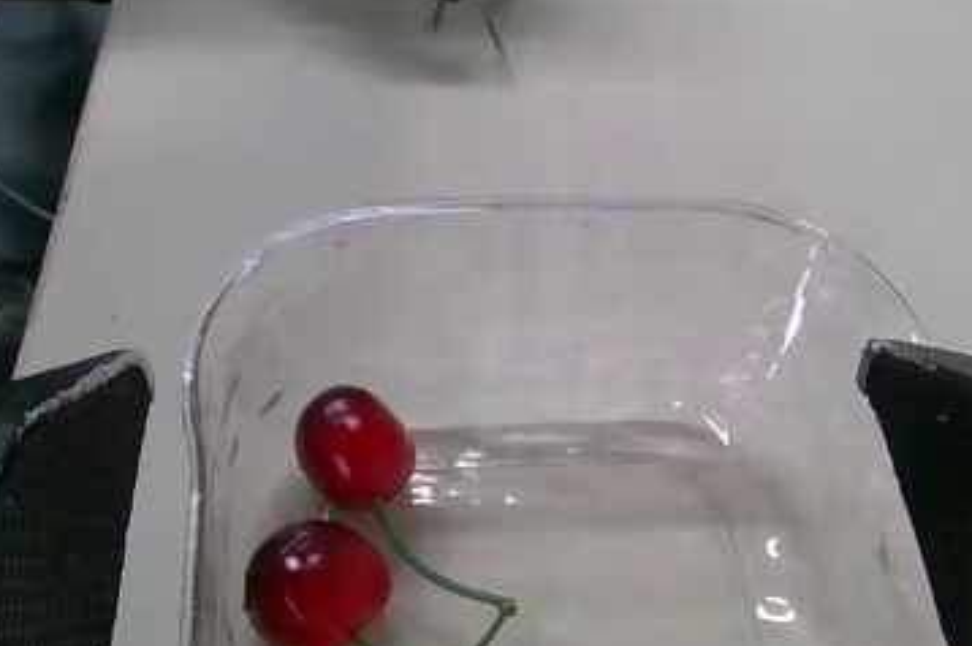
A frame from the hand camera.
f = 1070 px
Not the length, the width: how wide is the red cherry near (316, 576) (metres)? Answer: 0.031 metres
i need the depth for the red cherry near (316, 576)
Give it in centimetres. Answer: 23.9 centimetres
